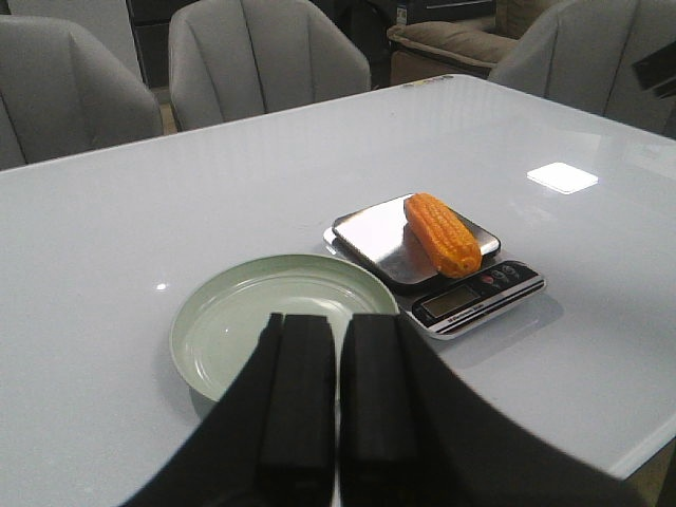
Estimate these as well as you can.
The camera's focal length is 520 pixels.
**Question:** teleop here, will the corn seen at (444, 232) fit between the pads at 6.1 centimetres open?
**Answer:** yes

